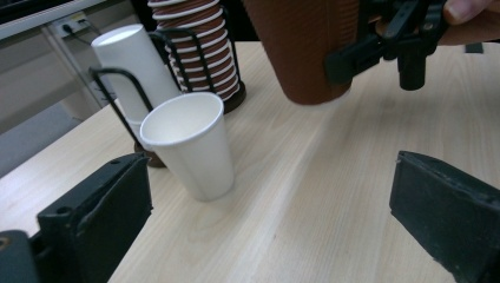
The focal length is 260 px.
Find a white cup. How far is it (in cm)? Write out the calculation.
Pixel: (183, 130)
Endpoints: (166, 102), (233, 178)
Span in pixels = √((233 − 166)² + (178 − 102)²) = 101 px
Real span ≈ 10.1 cm
Distance = focal length × real span ÷ span in pixels = 260 × 10.1 ÷ 101 = 26.0 cm
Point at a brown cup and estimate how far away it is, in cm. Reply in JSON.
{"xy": [304, 28], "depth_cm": 18.0}
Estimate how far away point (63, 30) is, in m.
1.301
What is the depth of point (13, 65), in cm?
119.3
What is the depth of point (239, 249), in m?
0.218
